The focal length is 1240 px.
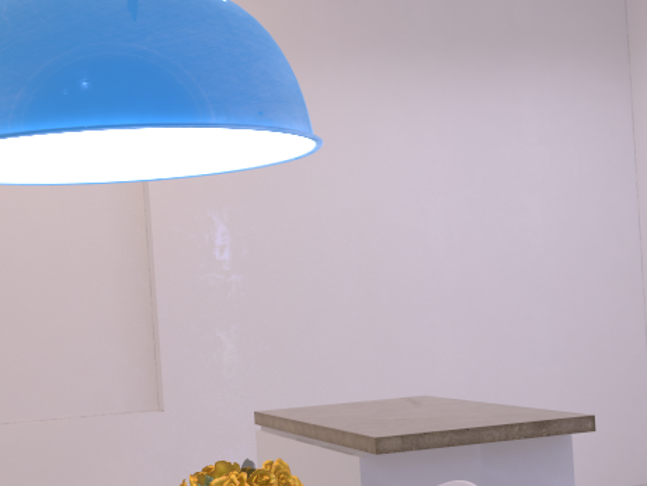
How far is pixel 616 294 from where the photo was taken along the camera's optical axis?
293 inches

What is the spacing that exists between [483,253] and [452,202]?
1.12 feet

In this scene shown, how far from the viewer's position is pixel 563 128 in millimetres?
7394

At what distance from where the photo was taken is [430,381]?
7.01m

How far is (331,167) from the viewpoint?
6.91 metres

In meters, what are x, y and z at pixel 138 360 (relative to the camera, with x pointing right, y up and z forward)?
(-0.99, -0.63, 6.62)

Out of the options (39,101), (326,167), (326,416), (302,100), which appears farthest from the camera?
(326,167)

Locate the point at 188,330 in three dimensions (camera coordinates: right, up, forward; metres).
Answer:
(-0.72, -0.47, 6.58)

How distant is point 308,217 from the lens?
684 centimetres

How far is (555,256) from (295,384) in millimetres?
1749

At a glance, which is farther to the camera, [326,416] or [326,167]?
[326,167]

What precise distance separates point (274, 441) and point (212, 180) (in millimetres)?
2787

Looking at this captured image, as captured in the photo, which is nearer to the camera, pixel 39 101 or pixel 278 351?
pixel 39 101

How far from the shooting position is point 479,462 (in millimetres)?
3466

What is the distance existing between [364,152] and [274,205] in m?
0.61

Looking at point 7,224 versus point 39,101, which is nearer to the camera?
point 39,101

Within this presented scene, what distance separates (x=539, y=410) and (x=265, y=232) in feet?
10.7

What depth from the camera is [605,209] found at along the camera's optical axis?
24.4 feet

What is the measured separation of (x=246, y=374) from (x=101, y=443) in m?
0.85

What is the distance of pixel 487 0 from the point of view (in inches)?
287

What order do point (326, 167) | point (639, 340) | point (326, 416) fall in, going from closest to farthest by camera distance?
point (326, 416), point (326, 167), point (639, 340)

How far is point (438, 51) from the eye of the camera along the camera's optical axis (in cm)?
716

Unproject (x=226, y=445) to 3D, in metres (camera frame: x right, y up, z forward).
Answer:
(-0.52, -1.09, 6.60)
